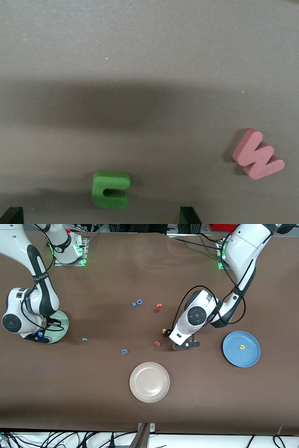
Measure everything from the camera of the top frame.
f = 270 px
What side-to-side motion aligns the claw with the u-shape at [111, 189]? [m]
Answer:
right: 0.005 metres
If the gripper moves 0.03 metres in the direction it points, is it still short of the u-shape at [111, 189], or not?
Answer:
no
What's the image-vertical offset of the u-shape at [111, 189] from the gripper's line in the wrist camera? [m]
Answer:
up: 0.008 metres
